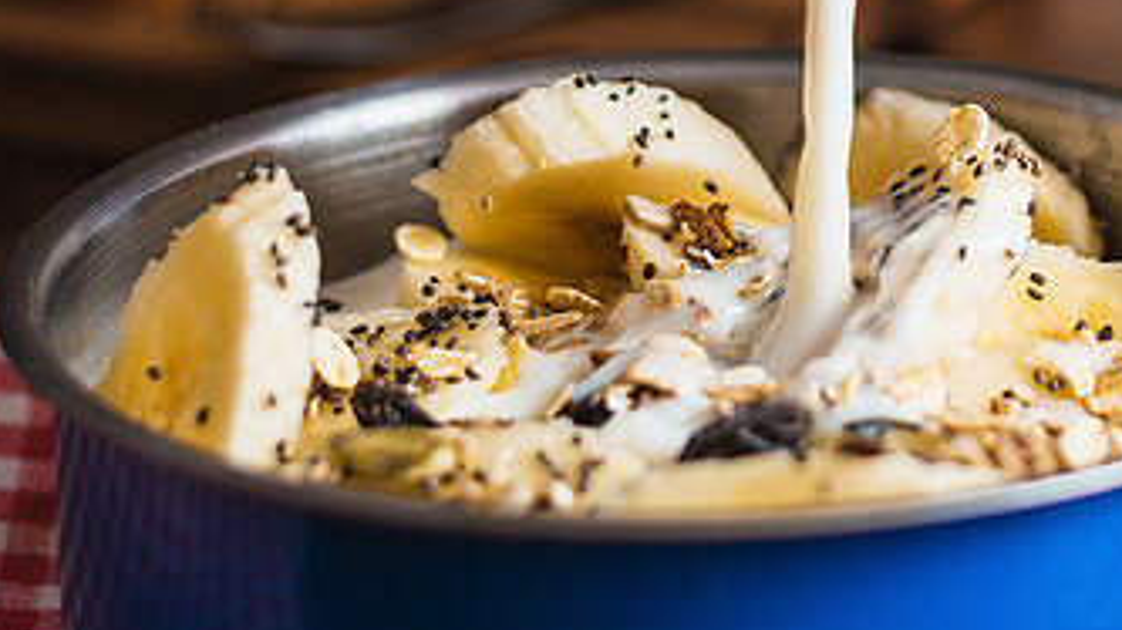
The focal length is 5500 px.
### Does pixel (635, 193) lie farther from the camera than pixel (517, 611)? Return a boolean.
True

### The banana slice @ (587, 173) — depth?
Approximately 626 mm.

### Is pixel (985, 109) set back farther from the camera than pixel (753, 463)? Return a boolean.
True

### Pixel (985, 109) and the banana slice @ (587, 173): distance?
Approximately 51 mm.

